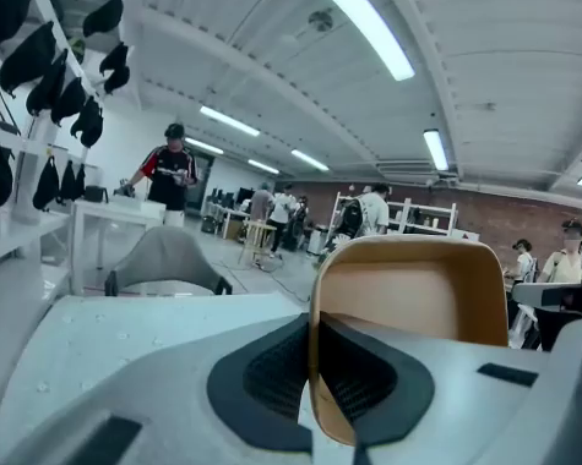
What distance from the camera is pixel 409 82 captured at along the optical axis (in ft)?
4.944

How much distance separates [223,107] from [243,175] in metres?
1.992

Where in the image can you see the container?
(412, 294)

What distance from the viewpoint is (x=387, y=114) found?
2232mm

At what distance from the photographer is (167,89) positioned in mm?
2752

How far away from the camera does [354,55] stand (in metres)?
1.434

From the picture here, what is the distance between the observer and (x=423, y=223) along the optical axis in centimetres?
328.6

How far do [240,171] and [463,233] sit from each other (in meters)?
5.408

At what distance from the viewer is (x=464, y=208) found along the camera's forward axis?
9.399 ft

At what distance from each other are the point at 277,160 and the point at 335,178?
1742 mm

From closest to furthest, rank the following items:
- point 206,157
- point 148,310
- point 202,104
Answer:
point 148,310 < point 202,104 < point 206,157

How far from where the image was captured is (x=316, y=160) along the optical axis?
172.11 inches

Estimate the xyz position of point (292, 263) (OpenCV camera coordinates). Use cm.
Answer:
(2.2, 63.3, 371.5)

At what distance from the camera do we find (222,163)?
4849 millimetres

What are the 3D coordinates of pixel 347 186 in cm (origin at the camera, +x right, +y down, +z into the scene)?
(147.4, -120.7, 462.3)

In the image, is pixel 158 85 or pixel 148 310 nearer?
pixel 148 310

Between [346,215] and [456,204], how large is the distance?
3097mm

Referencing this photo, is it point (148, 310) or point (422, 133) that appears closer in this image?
point (148, 310)
